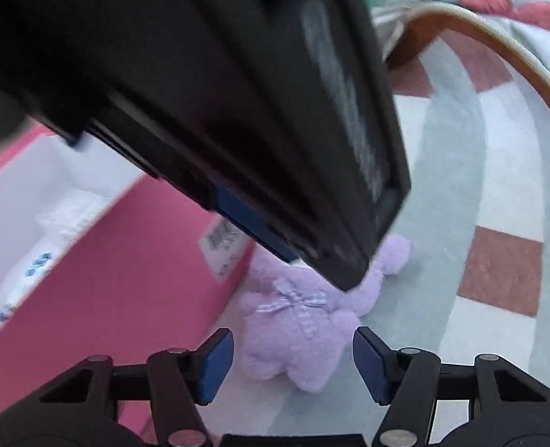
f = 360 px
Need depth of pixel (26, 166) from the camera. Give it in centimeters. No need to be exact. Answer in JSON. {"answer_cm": 33}
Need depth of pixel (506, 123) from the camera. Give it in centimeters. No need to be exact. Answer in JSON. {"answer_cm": 24}
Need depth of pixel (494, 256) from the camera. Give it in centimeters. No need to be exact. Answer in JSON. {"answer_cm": 21}
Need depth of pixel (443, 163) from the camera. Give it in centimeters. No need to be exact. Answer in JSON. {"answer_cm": 28}
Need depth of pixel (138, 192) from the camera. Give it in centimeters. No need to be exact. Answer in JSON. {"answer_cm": 15}
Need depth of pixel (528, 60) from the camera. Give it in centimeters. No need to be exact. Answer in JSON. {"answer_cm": 18}
